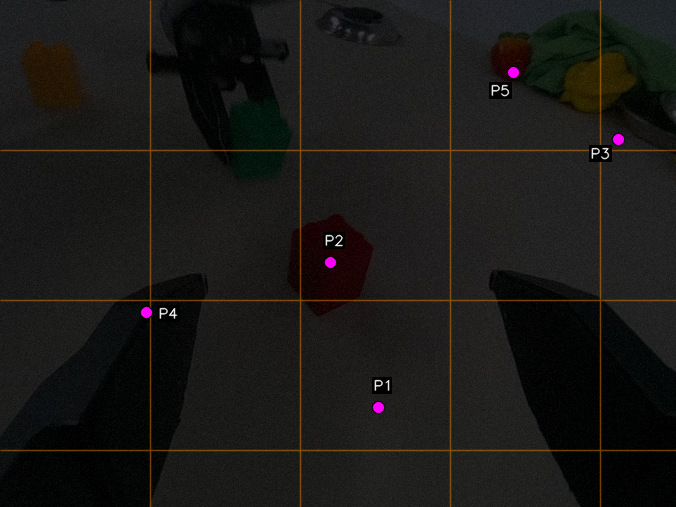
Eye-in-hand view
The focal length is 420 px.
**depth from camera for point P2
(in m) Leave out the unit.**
0.21

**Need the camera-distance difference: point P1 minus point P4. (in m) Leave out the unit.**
0.12

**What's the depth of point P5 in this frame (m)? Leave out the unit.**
0.61

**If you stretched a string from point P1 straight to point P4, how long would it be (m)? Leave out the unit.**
0.15

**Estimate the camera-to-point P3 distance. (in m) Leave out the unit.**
0.53

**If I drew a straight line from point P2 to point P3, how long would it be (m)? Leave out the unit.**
0.52

